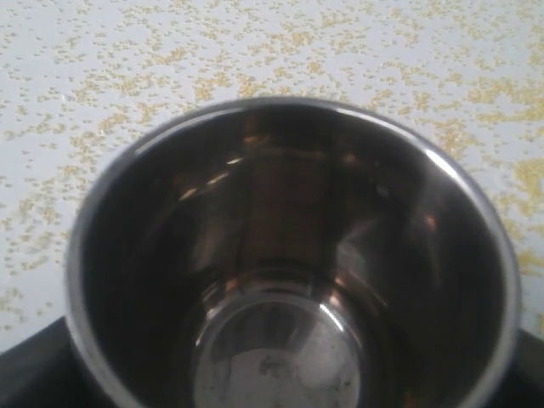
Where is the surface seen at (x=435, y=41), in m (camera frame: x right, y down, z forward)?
(0.088, -0.078, 0.227)

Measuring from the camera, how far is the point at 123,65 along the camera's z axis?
0.218 metres

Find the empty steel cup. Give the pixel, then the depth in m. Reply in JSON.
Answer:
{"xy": [290, 256], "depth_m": 0.133}

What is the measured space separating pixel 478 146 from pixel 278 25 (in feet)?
0.413

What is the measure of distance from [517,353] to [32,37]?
0.261 m

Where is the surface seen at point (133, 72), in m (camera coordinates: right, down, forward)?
(-0.070, -0.057, 0.215)

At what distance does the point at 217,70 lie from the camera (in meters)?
0.215

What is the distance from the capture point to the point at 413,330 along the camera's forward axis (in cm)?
10.7

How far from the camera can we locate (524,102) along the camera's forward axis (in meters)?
0.198

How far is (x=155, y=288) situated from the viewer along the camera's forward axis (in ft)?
0.370

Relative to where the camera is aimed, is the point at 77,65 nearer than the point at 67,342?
No

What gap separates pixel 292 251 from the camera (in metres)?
0.131

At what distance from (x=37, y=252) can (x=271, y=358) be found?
0.306 ft

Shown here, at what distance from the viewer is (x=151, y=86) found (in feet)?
0.683

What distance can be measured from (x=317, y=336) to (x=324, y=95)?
116mm

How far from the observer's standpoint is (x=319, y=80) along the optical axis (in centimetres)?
20.9

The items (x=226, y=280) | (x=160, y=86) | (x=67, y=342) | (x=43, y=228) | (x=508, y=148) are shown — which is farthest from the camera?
(x=160, y=86)

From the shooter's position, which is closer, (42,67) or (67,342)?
(67,342)
